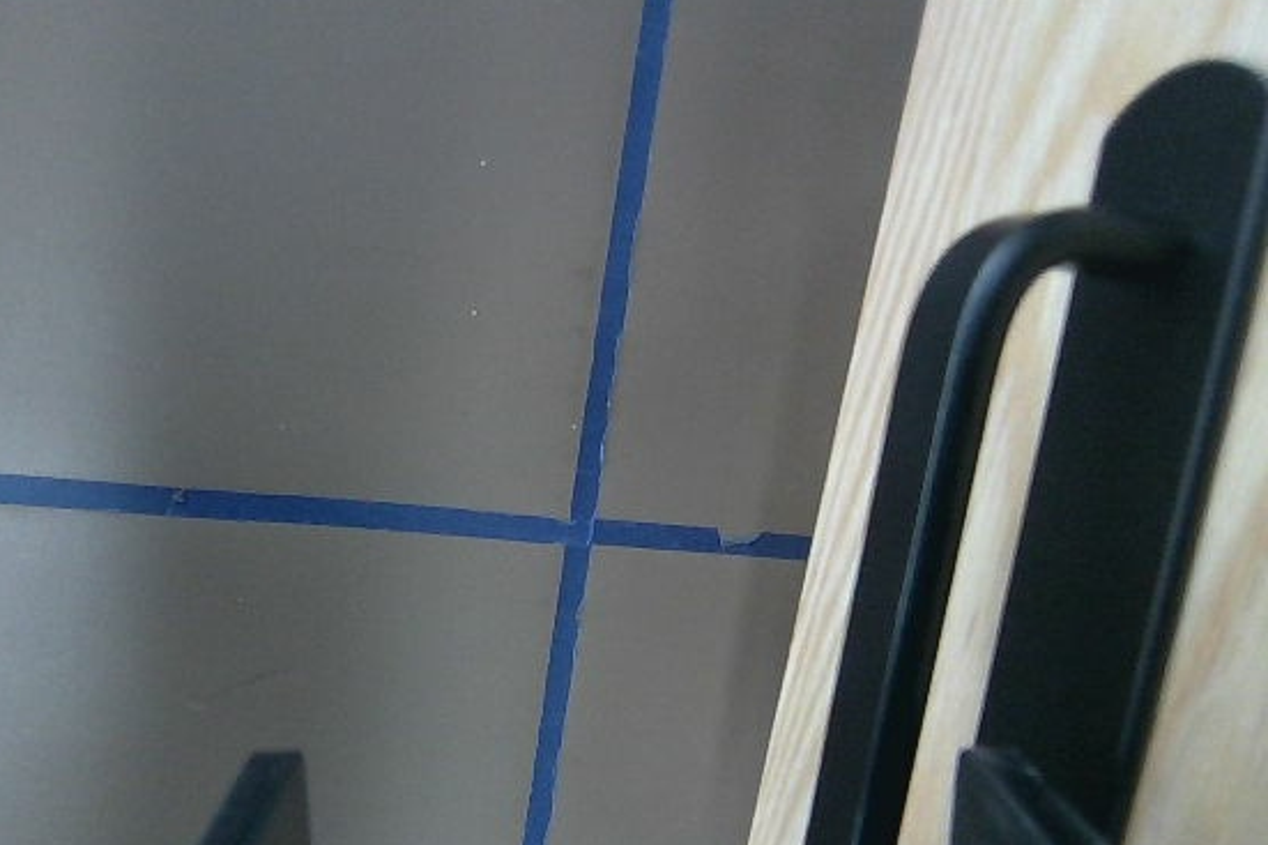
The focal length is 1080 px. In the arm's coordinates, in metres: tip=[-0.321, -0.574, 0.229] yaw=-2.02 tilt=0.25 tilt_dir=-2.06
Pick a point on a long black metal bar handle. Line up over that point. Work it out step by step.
Long black metal bar handle: pixel (983, 275)
Going straight down, the gripper lands at: (439, 497)
Gap right in the picture: about 0.036 m
Gap up in the picture: about 0.072 m
Picture right, in the arm's axes = (cos(yaw), sin(yaw)) = (cos(-2.02), sin(-2.02)) = (-0.434, -0.901)
Picture up, in the arm's axes = (-sin(yaw), cos(yaw)) = (0.901, -0.434)
Move = gap right * picture right + gap up * picture up = 0.036 * (-0.434, -0.901) + 0.072 * (0.901, -0.434) = (0.049, -0.064) m
New position = tip + move = (-0.321, -0.574) + (0.049, -0.064) = (-0.272, -0.638) m
Length of the move = sqrt(0.049^2 + (-0.064)^2) = 0.081 m
Lined up already (within 0.02 m)? 0.081 >= 0.02, so no
